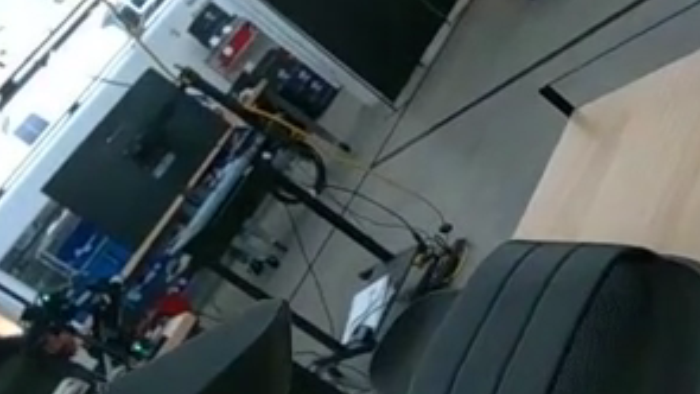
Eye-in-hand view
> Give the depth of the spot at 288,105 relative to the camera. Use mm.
I'd say 4907 mm.
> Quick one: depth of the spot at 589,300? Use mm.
Close to 292 mm.
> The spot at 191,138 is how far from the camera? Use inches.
It's roughly 126.4 in from the lens.
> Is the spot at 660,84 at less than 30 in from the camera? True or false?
True
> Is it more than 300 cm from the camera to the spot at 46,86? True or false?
True
